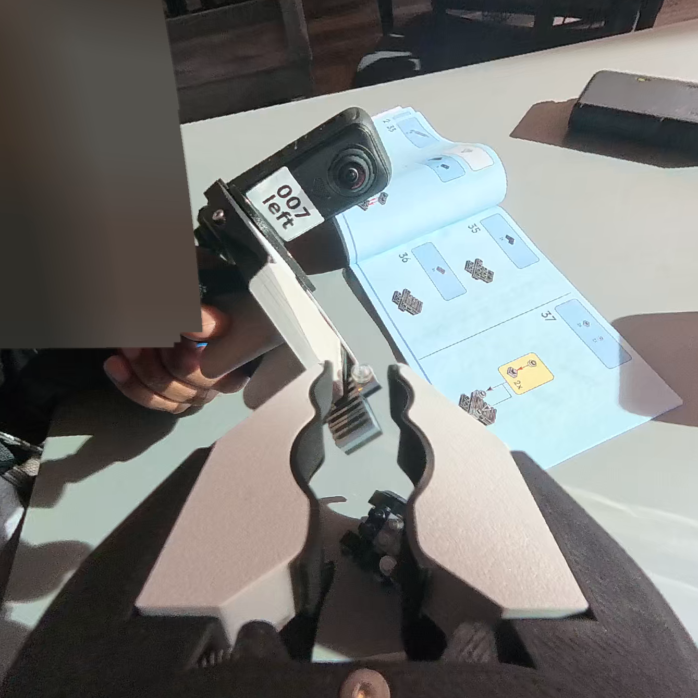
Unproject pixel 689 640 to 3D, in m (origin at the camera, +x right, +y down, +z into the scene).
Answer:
(0.050, 0.043, 0.054)

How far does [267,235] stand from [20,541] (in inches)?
9.08

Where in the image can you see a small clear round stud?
[362,372]

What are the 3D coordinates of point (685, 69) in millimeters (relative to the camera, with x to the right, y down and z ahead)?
(305, -247, 409)

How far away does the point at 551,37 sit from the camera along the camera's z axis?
107.2 centimetres

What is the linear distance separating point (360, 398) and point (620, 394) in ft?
0.57

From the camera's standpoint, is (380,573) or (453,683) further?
(380,573)

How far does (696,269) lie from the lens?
0.28 m

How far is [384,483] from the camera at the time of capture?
22.8 centimetres

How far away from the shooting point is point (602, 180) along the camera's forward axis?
0.34m

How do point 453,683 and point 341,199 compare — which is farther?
point 341,199

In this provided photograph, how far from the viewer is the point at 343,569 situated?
0.20m

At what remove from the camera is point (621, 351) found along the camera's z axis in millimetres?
253

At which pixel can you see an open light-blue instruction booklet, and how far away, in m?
[489,314], 0.284 m

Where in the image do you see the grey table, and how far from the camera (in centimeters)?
(678, 503), 19.7 centimeters

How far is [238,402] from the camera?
277 mm

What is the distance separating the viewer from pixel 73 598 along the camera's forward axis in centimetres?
6.1

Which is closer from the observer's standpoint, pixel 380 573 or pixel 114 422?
pixel 380 573

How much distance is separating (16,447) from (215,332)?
184 millimetres

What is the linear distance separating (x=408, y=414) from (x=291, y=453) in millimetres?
32
